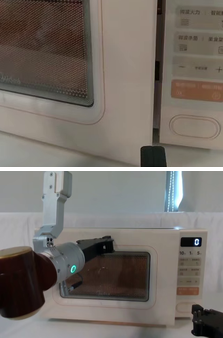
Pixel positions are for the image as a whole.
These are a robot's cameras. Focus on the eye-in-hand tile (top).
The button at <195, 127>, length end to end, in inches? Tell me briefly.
Measured end to end, the button at <195, 127> is approximately 2.3 inches.
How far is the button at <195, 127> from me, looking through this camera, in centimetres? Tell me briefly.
Relative to the camera, the button at <195, 127> sits at a depth of 29.5 centimetres.
